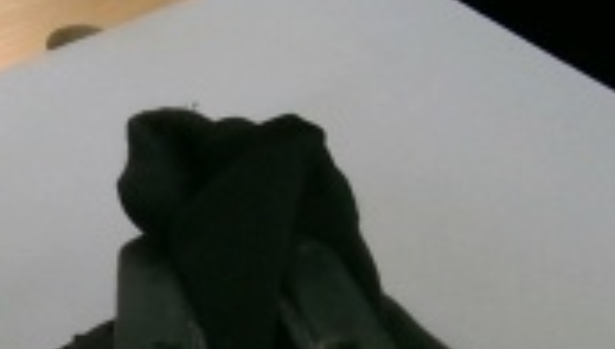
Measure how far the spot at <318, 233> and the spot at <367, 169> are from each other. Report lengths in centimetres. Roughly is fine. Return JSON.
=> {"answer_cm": 32}
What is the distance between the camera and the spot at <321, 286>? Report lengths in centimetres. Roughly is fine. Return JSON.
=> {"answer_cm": 10}
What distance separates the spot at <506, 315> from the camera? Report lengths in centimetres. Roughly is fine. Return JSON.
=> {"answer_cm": 38}
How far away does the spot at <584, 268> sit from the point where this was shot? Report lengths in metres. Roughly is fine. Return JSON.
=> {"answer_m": 0.42}
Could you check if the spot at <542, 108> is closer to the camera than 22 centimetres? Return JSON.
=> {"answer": false}
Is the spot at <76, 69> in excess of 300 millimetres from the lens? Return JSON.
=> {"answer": true}
